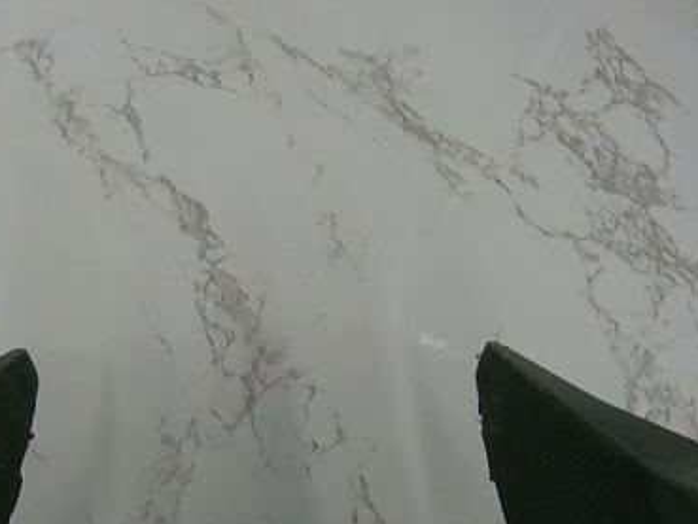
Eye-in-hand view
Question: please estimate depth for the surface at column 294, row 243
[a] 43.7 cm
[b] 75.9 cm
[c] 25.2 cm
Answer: c

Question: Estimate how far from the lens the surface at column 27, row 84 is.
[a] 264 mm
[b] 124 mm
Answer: a

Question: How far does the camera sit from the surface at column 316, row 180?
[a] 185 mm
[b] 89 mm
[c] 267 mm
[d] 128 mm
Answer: c

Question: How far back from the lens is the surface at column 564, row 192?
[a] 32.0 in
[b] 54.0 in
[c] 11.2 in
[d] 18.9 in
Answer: c

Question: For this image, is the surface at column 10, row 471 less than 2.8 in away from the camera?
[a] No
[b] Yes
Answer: a

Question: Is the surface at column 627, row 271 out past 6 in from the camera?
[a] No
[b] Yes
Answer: b

